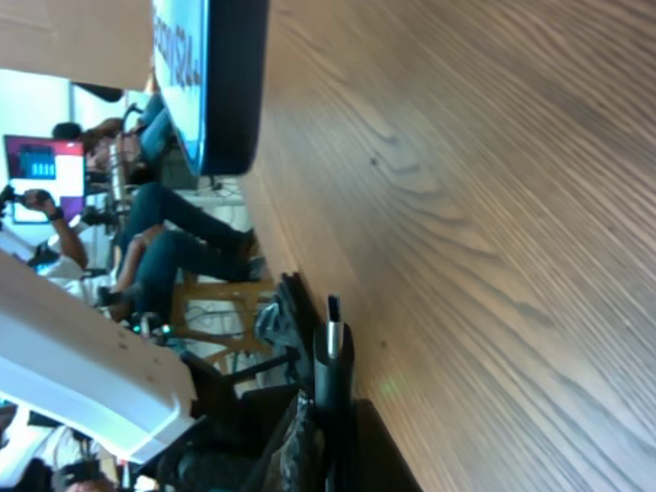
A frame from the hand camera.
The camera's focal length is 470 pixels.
From where this photo was taken, how far away is the point at 52,372? Answer in cm. Format: JSON -> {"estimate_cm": 24.6}
How far is it from the point at 5,264 over to the point at 418,135? Answer in cm. Format: JSON -> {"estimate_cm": 25.5}
Would you say the point at 587,486 is behind the point at 391,459, depth-wise, from the camera's view? Format: JSON -> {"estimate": true}
Is the point at 38,115 at a shallower depth than the point at 105,327? Format: JSON -> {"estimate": false}
Can you see whether the point at 418,135 or the point at 5,264 is farther from the camera? Format: JSON -> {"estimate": "point at 418,135"}
How much is the distance from the point at 38,115 to the point at 587,486? Answer in cm. Format: JSON -> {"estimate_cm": 386.5}
